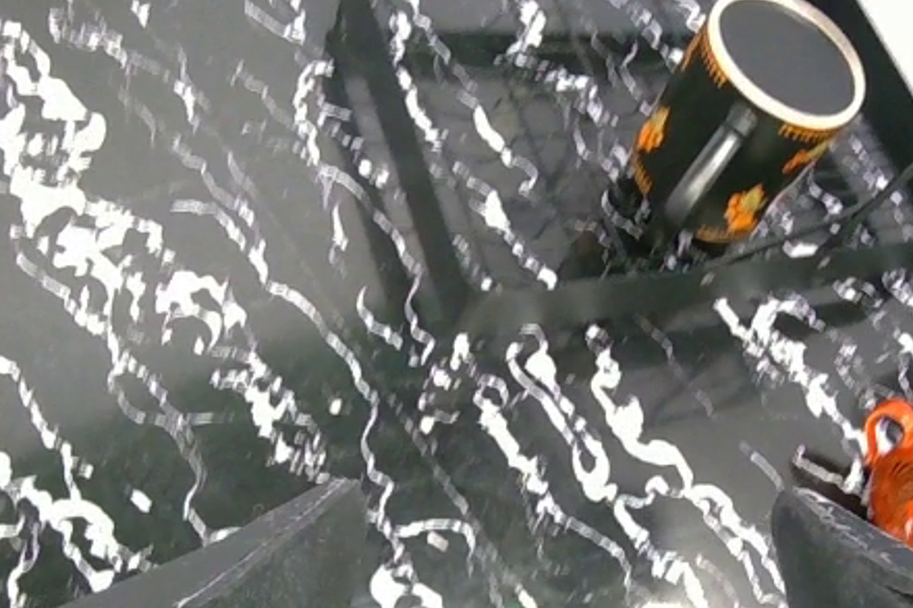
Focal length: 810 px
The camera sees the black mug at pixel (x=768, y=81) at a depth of 45 centimetres.
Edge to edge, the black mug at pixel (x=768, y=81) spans 10 centimetres.
